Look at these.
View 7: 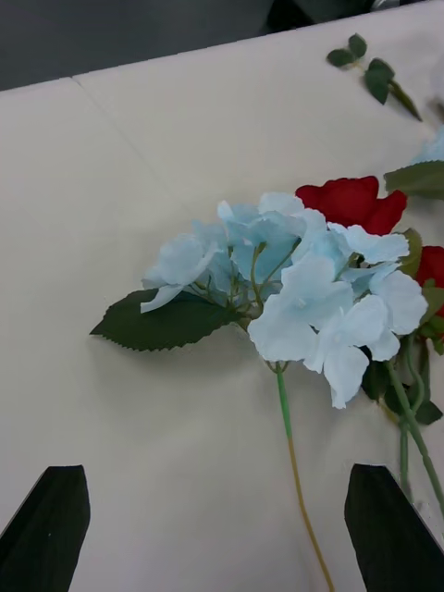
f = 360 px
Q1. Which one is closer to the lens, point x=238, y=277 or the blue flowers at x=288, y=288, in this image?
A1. the blue flowers at x=288, y=288

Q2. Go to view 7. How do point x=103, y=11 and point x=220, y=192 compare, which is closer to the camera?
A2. point x=220, y=192

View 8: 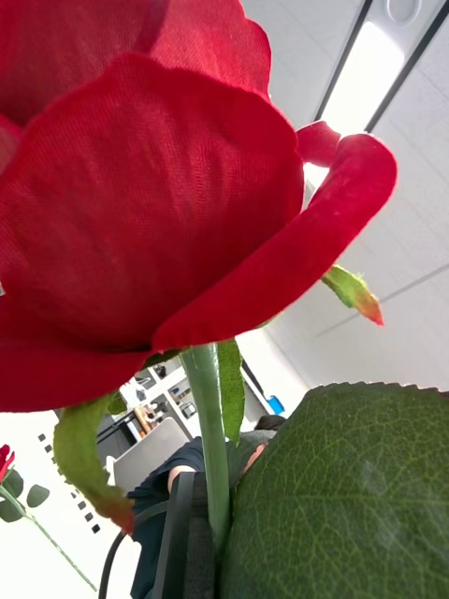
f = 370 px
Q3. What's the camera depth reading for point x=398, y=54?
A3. about 1812 millimetres

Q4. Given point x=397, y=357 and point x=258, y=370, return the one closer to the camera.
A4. point x=397, y=357

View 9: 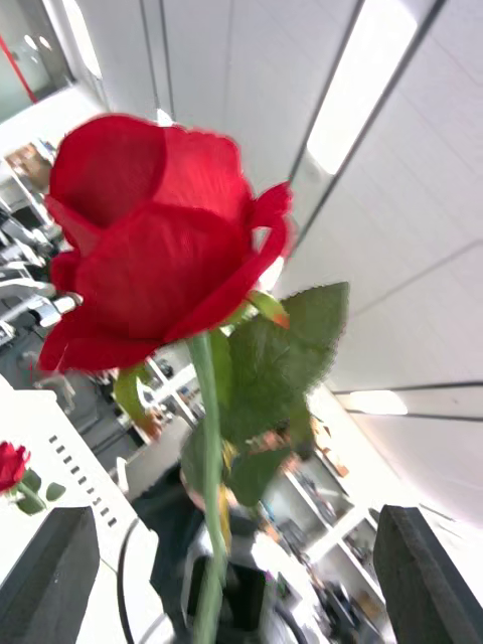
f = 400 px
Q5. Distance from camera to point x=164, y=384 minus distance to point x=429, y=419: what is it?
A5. about 1536 millimetres

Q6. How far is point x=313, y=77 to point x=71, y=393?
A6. about 3285 millimetres

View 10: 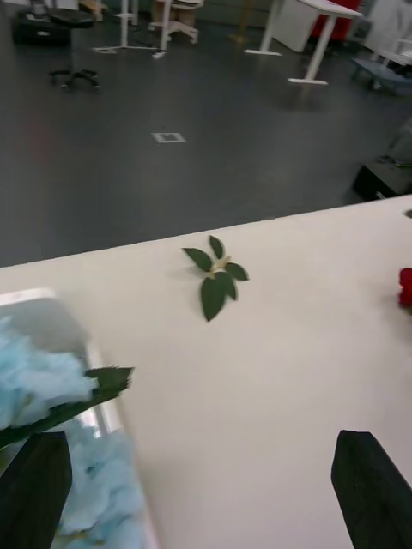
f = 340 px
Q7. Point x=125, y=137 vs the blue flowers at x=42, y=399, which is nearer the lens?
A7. the blue flowers at x=42, y=399

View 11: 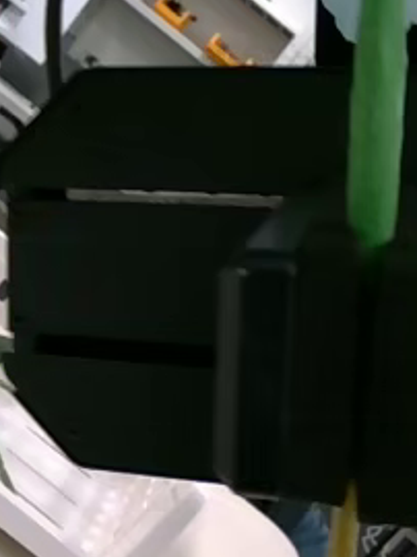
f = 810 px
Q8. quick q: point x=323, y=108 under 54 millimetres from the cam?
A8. nope

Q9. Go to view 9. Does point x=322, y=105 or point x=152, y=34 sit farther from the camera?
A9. point x=152, y=34

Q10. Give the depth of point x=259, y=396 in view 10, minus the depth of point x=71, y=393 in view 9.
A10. -3303 millimetres

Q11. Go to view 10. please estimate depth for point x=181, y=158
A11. about 2409 millimetres

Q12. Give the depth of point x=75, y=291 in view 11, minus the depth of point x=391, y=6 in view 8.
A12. -1580 millimetres

